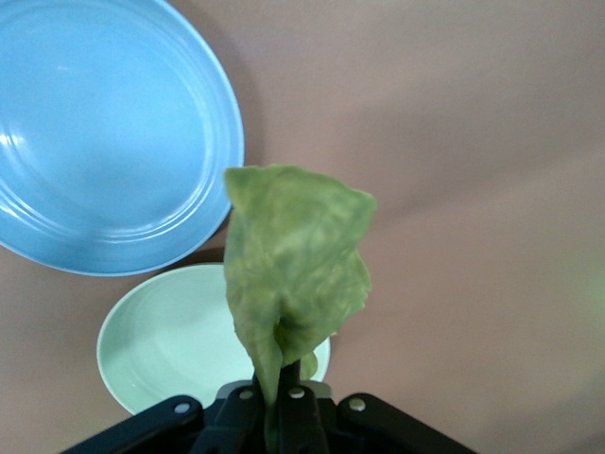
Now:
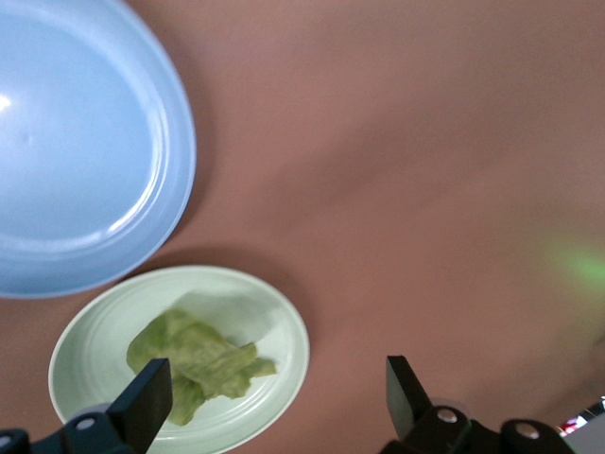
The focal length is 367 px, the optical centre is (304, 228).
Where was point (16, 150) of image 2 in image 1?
[90, 146]
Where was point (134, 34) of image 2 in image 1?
[199, 51]
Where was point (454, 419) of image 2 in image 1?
on the gripper
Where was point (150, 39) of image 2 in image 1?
[213, 56]
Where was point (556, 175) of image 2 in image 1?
out of view
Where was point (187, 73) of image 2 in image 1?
[244, 85]
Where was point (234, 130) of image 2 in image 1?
[282, 140]
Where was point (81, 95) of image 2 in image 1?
[148, 101]
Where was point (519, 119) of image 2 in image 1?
[575, 149]
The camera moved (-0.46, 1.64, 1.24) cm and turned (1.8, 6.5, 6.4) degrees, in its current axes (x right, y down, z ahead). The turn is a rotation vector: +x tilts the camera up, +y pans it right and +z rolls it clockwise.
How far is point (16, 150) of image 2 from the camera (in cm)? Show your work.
Match in image 1: (90, 146)
Lens distortion: small
Without the rotation = (90, 146) rotated by (-1.8, -6.5, -6.4) degrees = (23, 181)
Shift in y = 181 - 150 = 31 px
Pixels from centre = 181 - 228 = -47 px
Depth = (focal length * move down - pixels from centre * move ahead) / shift = (367 * 1.64 - (-47) * 1.24) / 31 = (601.88 - (-58.28)) / 31 = 660.16 / 31 = 21.3 cm
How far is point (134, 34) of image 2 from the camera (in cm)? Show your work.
Match in image 1: (199, 51)
Lens distortion: small
Without the rotation = (199, 51) rotated by (-1.8, -6.5, -6.4) degrees = (135, 73)
Shift in y = 73 - 34 = 39 px
Pixels from centre = 73 - 228 = -155 px
Depth = (focal length * move down - pixels from centre * move ahead) / shift = (367 * 1.64 - (-155) * 1.24) / 39 = (601.88 - (-192.2)) / 39 = 794.08 / 39 = 20.4 cm
